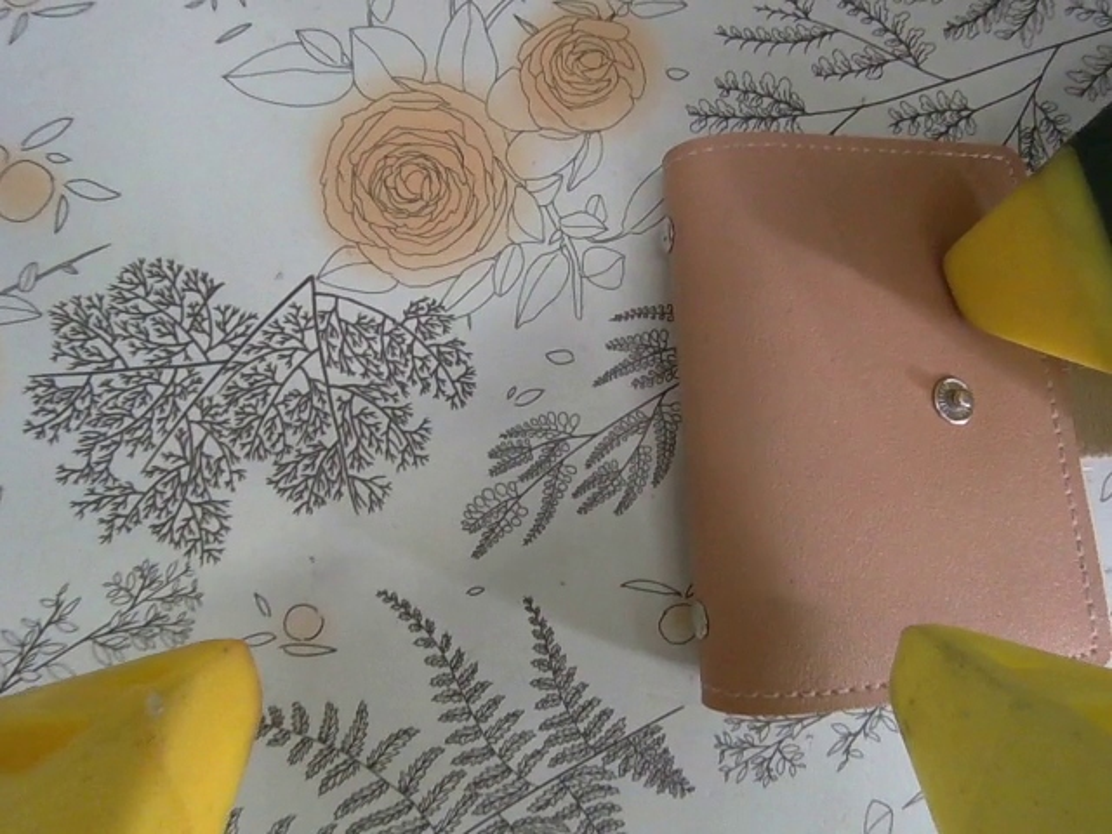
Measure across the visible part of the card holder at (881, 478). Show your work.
Actual span: about 7.4 cm
Opposite edges: (685, 431), (1064, 396)
Span in the image = sqrt((1064 - 685)^2 + (431 - 396)^2) = 381 px
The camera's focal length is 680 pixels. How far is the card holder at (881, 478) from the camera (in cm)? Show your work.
Distance = focal length * actual span / span in the image = 680 * 7.4 / 381 = 13.2 cm
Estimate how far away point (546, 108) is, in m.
0.141
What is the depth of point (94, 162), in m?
0.135
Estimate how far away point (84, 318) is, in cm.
13.2
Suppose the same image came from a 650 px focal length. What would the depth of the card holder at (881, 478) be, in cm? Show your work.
Distance = focal length * actual span / span in the image = 650 * 7.4 / 381 = 12.6 cm
